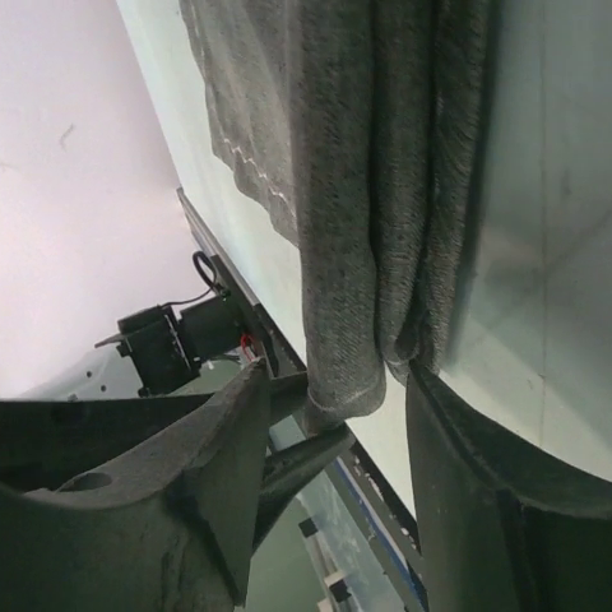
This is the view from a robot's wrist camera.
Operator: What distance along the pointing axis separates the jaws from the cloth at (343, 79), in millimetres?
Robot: Along where the gripper points, the separation between its tips and the cloth at (343, 79) is 27 millimetres.
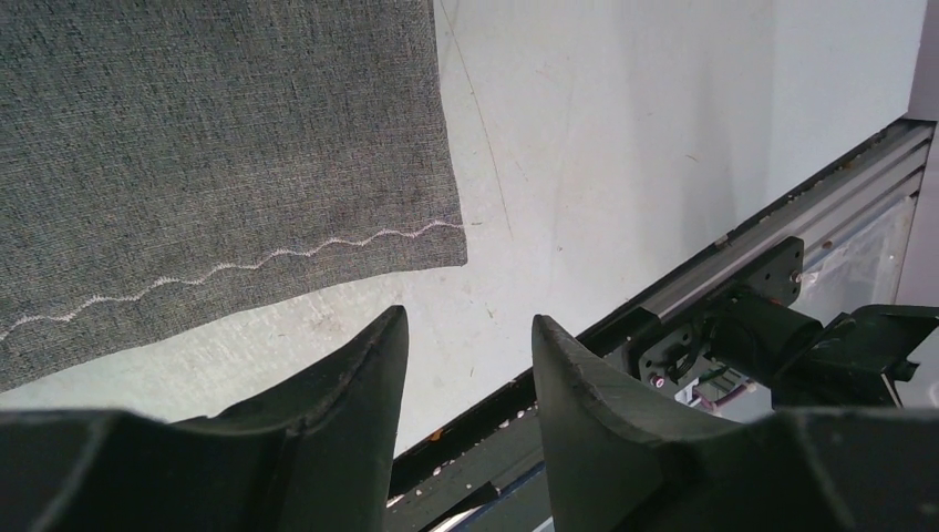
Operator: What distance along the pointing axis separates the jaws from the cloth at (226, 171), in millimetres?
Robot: Along where the gripper points, the separation between its tips and the cloth at (226, 171) is 70 millimetres.
